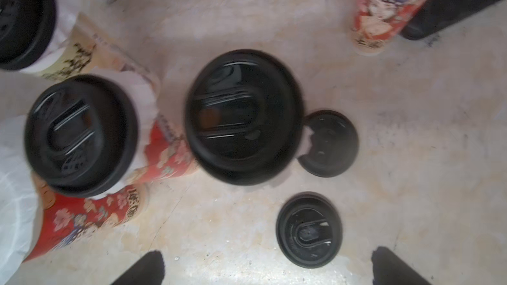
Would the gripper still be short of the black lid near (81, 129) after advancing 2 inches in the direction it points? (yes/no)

Yes.

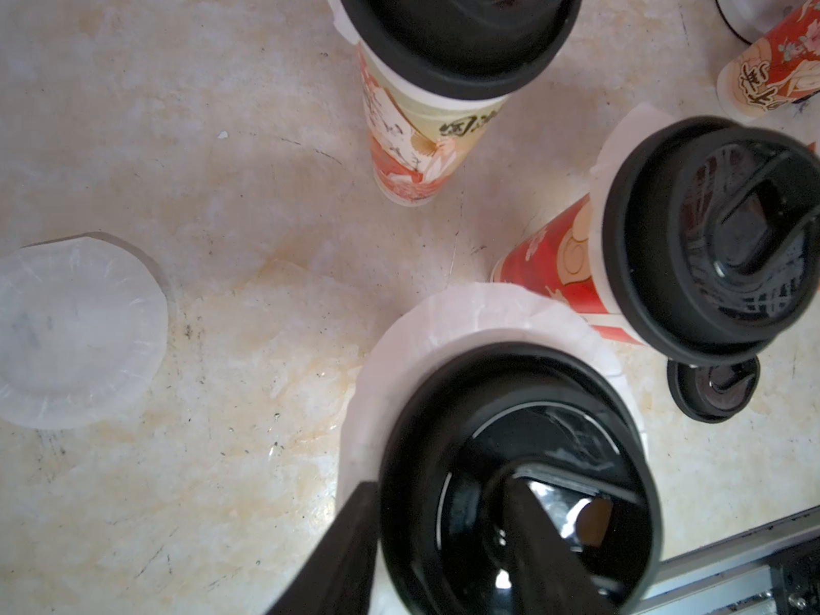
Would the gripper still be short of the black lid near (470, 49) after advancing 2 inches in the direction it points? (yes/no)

Yes.

